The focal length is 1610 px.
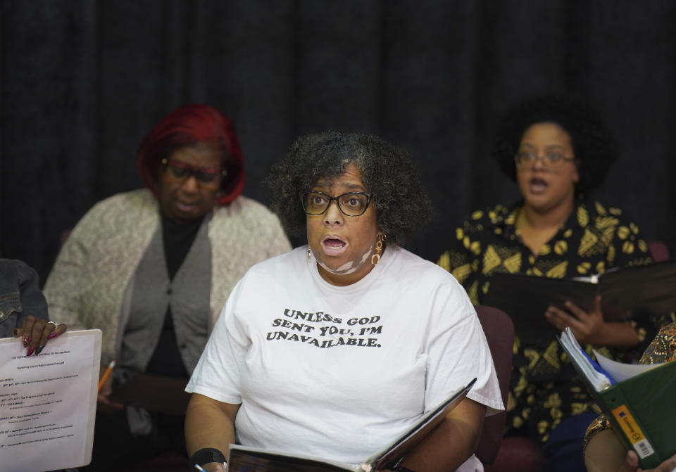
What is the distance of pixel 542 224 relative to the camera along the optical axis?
5.96 m

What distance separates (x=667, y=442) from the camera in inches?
131

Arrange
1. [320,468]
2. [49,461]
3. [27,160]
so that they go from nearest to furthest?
[320,468] → [49,461] → [27,160]

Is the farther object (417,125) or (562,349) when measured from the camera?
(417,125)

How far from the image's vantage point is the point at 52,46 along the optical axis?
6.75m

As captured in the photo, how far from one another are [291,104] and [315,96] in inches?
4.5

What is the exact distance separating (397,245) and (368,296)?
0.30 metres

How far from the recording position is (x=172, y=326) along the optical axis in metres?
5.70

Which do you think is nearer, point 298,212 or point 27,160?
point 298,212

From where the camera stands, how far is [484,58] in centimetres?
731

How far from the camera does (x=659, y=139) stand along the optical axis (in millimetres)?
7078

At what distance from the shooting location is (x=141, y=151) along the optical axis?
5.94 meters

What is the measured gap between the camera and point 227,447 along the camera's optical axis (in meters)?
3.71

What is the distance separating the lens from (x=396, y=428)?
145 inches

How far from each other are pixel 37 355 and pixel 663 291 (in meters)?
2.30

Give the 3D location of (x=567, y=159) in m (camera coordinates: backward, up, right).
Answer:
(-5.95, 0.28, 0.85)

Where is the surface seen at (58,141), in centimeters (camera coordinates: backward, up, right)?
(-686, 40, -119)

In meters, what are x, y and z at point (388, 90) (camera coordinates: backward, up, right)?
(-7.26, 0.66, 0.23)

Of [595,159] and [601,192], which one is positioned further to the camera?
[601,192]

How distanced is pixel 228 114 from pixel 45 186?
87 cm

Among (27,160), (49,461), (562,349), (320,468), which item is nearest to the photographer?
(320,468)

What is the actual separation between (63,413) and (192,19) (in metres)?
3.59

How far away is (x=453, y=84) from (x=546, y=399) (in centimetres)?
212
